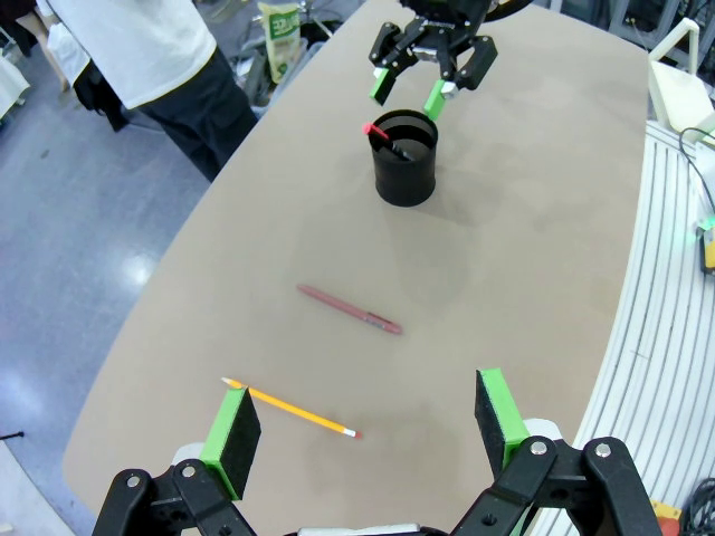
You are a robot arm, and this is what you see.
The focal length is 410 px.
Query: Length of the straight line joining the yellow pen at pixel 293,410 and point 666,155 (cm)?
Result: 86.8 centimetres
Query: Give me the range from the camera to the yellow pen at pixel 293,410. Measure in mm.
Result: 451 millimetres
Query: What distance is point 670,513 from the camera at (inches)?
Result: 15.5 inches
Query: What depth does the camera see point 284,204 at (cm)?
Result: 56.2 centimetres
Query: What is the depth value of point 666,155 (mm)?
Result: 663 millimetres
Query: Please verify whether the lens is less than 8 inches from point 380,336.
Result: no
